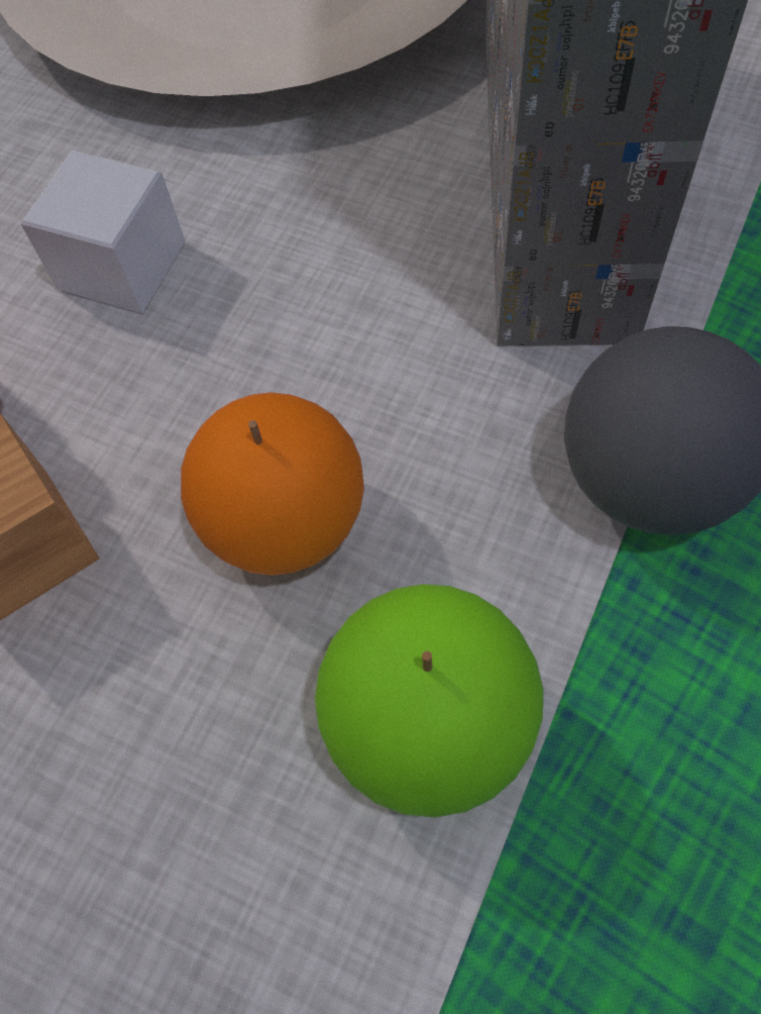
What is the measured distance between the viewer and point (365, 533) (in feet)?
1.078

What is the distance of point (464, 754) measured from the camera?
0.241m

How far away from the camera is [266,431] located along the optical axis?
0.935 feet

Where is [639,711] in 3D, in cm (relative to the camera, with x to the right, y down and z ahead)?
(8.2, 6.5, 29.7)

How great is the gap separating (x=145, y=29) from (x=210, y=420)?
0.259m

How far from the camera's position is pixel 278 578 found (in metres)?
0.323

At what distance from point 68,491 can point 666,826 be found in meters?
0.232

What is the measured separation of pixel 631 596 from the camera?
0.314 m

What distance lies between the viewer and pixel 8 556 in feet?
0.975

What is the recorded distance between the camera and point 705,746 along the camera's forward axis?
29.1cm

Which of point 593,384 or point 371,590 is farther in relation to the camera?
point 371,590

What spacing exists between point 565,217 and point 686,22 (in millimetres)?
71

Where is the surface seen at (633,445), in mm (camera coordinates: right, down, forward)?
(74, -18, 275)

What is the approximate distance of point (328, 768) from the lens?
0.962 feet

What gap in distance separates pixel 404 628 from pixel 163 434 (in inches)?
5.77

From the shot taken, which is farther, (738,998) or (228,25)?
(228,25)

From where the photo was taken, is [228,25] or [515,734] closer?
[515,734]

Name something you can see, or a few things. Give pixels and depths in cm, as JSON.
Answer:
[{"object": "ball", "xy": [668, 431], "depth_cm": 27.0}]
